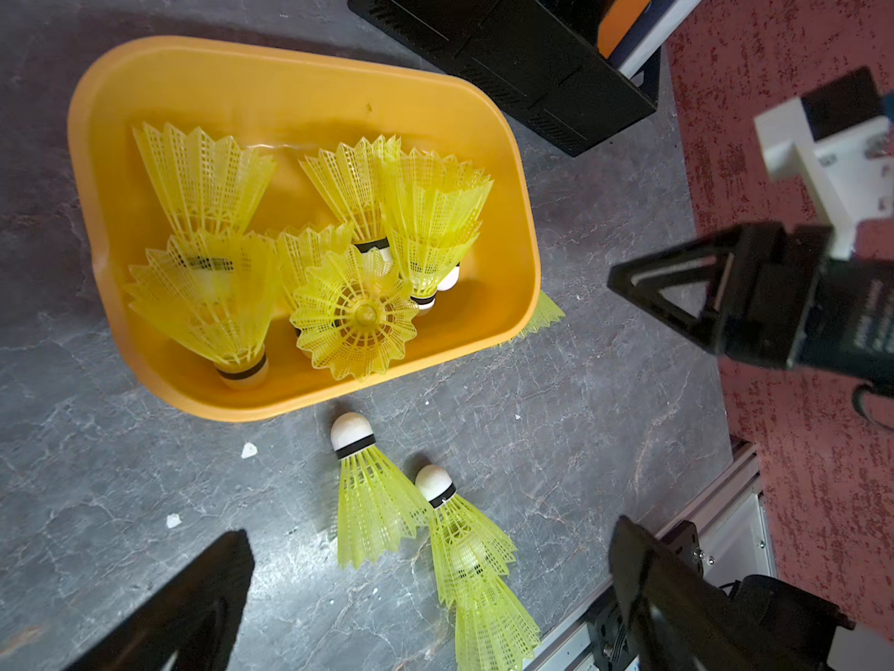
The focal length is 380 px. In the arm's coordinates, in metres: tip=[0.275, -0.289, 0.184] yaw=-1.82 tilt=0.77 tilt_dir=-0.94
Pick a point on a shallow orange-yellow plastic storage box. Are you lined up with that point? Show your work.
Shallow orange-yellow plastic storage box: pixel (279, 88)
Where the gripper would land if lowered vertically: (291, 442)
Error right in the picture ≈ -0.022 m
Error up in the picture ≈ 0.185 m
Picture right, in the arm's axes = (cos(yaw), sin(yaw)) = (cos(-1.82), sin(-1.82)) = (-0.247, -0.969)
Picture up, in the arm's axes = (-sin(yaw), cos(yaw)) = (0.969, -0.247)
Move = error right × picture right + error up × picture up = -0.022 × (-0.247, -0.969) + 0.185 × (0.969, -0.247) = (0.185, -0.024) m
Goal = tip + move = (0.275, -0.289) + (0.185, -0.024) = (0.460, -0.313) m
Distance to move = √(0.185² + (-0.024)²) = 0.187 m
Lined up (within 0.02 m)? 0.187 ≥ 0.02, so no
